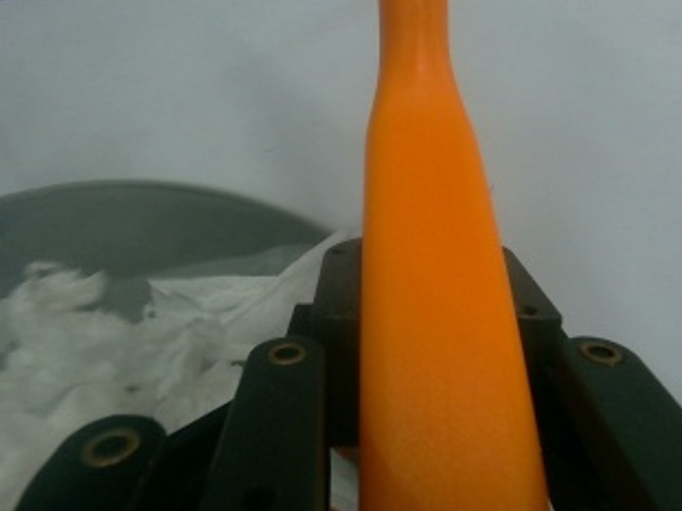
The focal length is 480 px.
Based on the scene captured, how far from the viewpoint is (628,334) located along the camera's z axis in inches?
5.20

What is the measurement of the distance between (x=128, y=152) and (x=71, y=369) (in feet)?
0.316

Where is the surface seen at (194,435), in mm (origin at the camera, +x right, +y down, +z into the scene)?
(-20, 25, 68)

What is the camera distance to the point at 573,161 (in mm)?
168

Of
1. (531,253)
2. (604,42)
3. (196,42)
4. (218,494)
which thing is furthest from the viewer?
(196,42)

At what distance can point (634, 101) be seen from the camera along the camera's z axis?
0.181m

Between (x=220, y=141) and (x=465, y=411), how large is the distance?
0.159m

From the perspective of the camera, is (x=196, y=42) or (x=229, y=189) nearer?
(x=229, y=189)

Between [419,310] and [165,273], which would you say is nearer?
[419,310]

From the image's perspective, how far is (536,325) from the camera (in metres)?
0.078

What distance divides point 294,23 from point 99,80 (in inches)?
3.71

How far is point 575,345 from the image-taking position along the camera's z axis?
72 mm

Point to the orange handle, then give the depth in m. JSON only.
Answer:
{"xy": [435, 319], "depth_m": 0.074}

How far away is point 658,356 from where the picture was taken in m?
0.128

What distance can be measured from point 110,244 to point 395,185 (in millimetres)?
119

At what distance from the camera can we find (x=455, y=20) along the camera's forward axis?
8.65 inches

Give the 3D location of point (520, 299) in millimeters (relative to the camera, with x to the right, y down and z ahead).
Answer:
(32, 8, 84)

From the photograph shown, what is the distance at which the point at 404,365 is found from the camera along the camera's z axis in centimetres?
7.0
